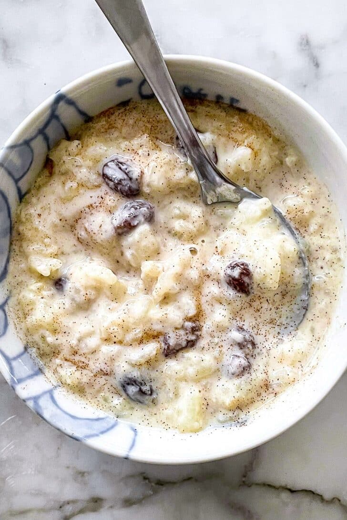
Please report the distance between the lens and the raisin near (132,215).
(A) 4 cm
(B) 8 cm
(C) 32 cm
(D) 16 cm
C
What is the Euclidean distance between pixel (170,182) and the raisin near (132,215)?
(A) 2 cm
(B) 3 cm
A
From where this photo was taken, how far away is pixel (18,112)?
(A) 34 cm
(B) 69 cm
A
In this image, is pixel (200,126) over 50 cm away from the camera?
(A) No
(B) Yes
A
